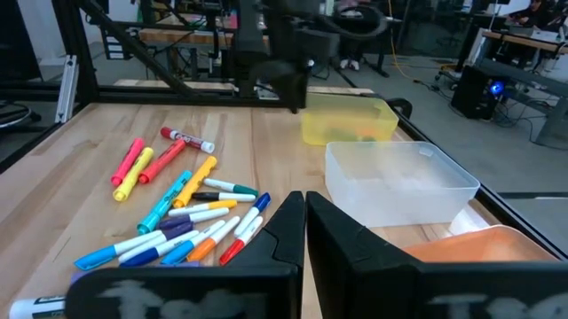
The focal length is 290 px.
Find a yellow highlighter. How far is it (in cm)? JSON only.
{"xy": [121, 193], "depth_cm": 38.4}
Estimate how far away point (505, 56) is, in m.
3.287
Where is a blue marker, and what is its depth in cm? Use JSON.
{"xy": [148, 222], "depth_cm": 34.2}
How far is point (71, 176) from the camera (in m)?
0.426
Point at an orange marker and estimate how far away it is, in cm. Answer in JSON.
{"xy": [198, 253], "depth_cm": 31.7}
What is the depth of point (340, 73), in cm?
421.5
